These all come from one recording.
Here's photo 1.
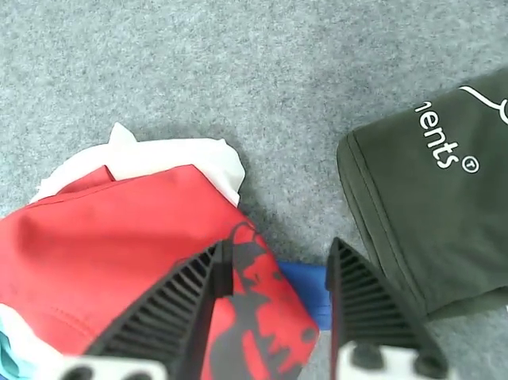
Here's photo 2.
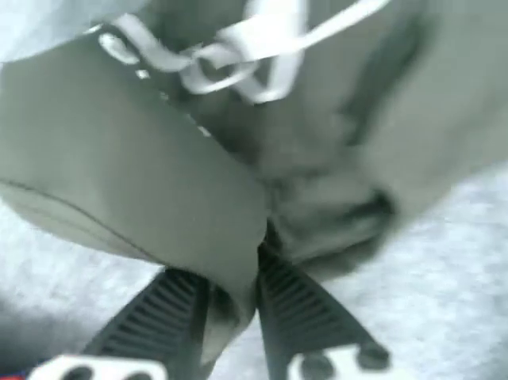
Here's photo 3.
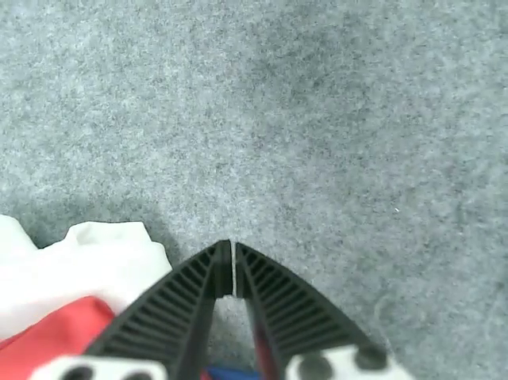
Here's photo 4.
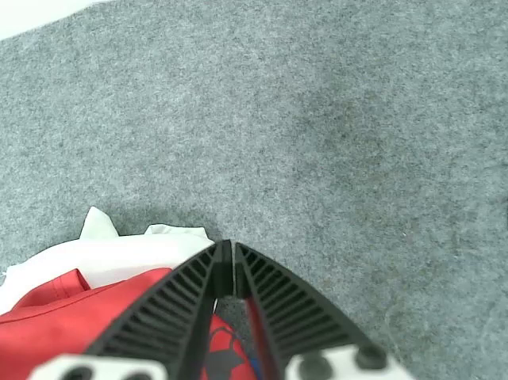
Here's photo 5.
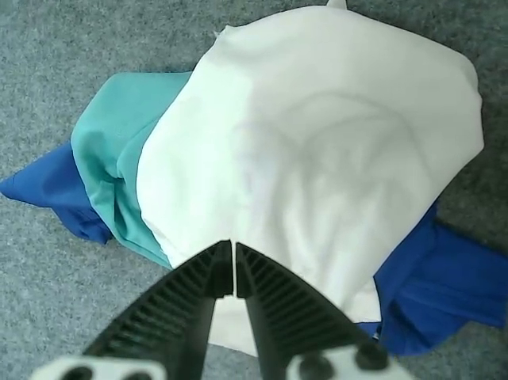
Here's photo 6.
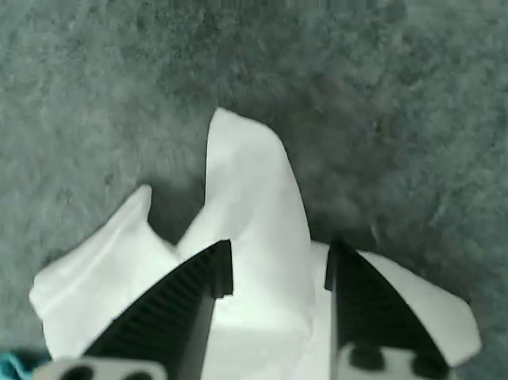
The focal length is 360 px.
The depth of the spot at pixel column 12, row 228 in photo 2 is 19 cm.
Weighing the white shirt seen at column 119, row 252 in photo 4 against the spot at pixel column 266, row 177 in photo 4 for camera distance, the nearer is the white shirt seen at column 119, row 252 in photo 4.
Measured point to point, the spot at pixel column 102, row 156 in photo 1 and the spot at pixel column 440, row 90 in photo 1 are 26 cm apart.
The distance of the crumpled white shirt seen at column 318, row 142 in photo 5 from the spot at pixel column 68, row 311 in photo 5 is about 26 cm.
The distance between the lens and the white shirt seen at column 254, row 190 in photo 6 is 18 cm.
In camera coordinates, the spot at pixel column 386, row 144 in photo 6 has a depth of 17 cm.
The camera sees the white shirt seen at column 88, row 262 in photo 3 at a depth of 19 cm.
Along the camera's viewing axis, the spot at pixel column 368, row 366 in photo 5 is 7 cm out.
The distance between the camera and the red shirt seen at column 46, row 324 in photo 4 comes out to 21 cm.
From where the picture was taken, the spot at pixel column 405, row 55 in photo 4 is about 31 cm away.
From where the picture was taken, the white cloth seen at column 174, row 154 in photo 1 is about 26 cm away.
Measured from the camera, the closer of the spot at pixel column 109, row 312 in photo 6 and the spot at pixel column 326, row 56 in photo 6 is the spot at pixel column 326, row 56 in photo 6.
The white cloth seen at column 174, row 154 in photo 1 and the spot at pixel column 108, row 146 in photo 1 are 5 cm apart.
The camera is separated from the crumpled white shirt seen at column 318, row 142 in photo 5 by 20 cm.
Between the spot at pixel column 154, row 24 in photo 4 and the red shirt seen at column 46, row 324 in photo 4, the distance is 27 cm.
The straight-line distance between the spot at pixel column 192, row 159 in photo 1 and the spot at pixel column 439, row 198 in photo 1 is 18 cm.
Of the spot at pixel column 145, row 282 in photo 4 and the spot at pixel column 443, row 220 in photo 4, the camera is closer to the spot at pixel column 145, row 282 in photo 4.
